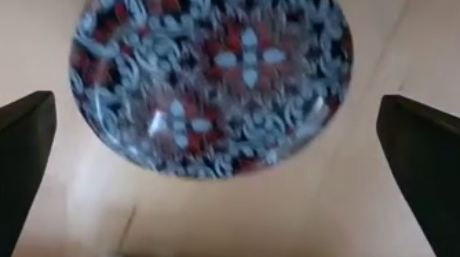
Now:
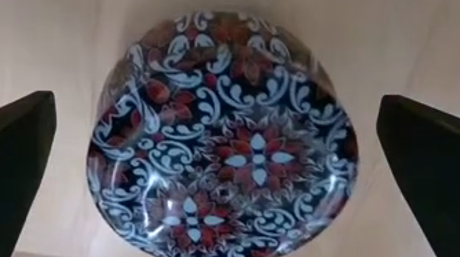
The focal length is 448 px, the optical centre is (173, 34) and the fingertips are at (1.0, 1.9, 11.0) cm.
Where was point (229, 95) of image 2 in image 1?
out of view
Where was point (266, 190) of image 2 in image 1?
[256, 92]
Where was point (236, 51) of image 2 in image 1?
out of view
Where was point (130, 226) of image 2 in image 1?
[114, 131]
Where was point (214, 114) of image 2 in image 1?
[204, 6]
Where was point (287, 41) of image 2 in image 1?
out of view
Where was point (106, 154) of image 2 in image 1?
[90, 51]
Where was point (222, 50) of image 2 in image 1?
out of view
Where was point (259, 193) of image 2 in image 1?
[249, 95]
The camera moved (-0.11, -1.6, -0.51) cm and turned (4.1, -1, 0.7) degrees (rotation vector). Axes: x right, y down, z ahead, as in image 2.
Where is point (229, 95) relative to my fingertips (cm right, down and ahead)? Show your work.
In image 1: out of view, so can't triangulate
Depth ≈ 9.0 cm
Right of the camera = (x − centre x) × depth / focal length = (229 − 173) × 9.0 / 448 = 1.1 cm
Down from the camera = (y − centre y) × depth / focal length = (95 − 34) × 9.0 / 448 = 1.2 cm
From the fingertips = (right, down, depth) − fingertips = (1.1, 1.2, 9.0) − (1.0, 1.9, 11.0) = (0.1, -0.7, -2.0) cm
Between the fingers? maybe
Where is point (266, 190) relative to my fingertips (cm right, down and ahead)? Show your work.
In image 1: (256, 92)
Lens distortion: small
Corrected for the turn = (256, 92) rotated by (-4.1, 1, -0.7) degrees = (266, 124)
Disparity in y = 124 − 190 = -66 px
Pixels from centre = 124 − 34 = 90 px
Depth = (focal length × move down − pixels from centre × move ahead) / disparity = (448 × (-1.6) − 90 × (-0.51)) / (-66) = (-716.8 − (-45.9)) / (-66) = -670.9 / (-66) = 10.2 cm
Right of the camera = (x − centre x) × depth / focal length = (266 − 173) × 10.2 / 448 = 2.1 cm
Down from the camera = (y − centre y) × depth / focal length = (190 − 34) × 10.2 / 448 = 3.6 cm
From the fingertips = (right, down, depth) − fingertips = (2.1, 3.6, 10.2) − (1.0, 1.9, 11.0) = (1.1, 1.7, -0.8) cm
Between the fingers? maybe
